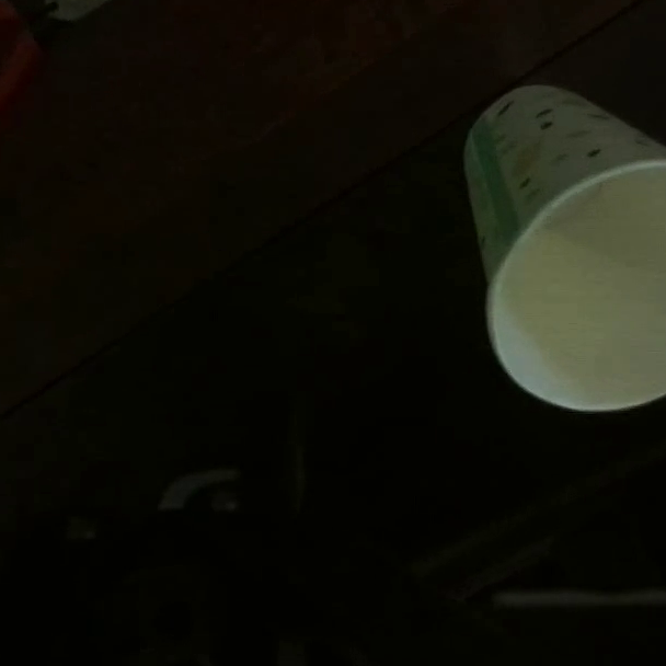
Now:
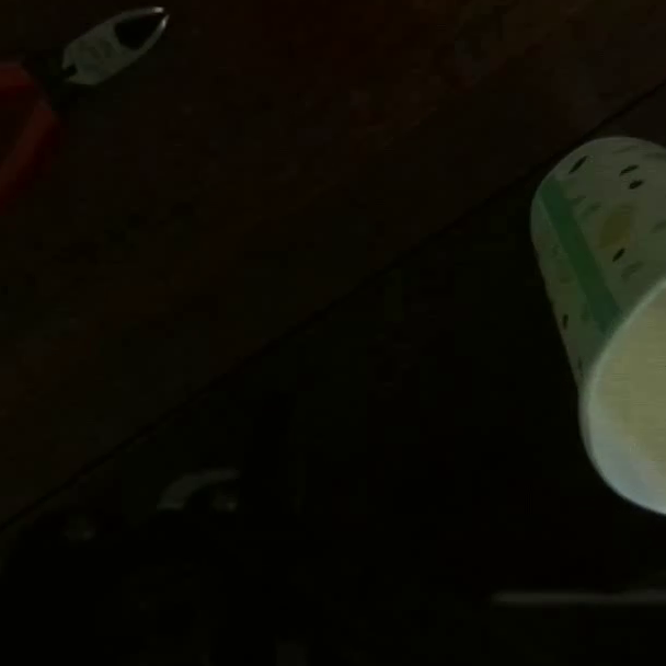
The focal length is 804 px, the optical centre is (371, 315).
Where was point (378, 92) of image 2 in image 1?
[329, 37]
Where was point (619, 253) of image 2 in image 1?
[525, 182]
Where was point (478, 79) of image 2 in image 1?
[418, 28]
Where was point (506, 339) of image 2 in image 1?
[443, 265]
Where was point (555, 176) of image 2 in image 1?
[487, 118]
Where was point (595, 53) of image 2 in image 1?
[522, 8]
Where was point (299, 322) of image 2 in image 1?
[257, 245]
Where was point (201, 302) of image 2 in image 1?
[168, 224]
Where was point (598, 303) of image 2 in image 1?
[506, 226]
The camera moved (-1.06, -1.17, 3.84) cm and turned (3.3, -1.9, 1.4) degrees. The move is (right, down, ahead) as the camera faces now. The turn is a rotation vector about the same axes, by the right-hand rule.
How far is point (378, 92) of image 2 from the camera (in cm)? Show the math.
Match in image 1: (329, 37)
Lens distortion: small
With the camera's turn undone = (329, 37) rotated by (-3.3, 1.9, -1.4) degrees = (350, 89)
Shift in x = 350 - 378 = -28 px
Pixels from centre = 350 - 371 = -21 px
Depth = (focal length * move right - pixels from centre * move ahead) / shift = (804 * (-1.06) - (-21) * 3.84) / (-28) = (-852.24 - (-80.64)) / (-28) = -771.6 / (-28) = 27.6 cm
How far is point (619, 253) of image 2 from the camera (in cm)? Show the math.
Match in image 1: (525, 182)
Lens distortion: small
With the camera's turn undone = (525, 182) rotated by (-3.3, 1.9, -1.4) degrees = (549, 224)
Shift in x = 549 - 619 = -70 px
Pixels from centre = 549 - 371 = 178 px
Depth = (focal length * move right - pixels from centre * move ahead) / shift = (804 * (-1.06) - 178 * 3.84) / (-70) = (-852.24 - 683.52) / (-70) = -1535.76 / (-70) = 21.9 cm
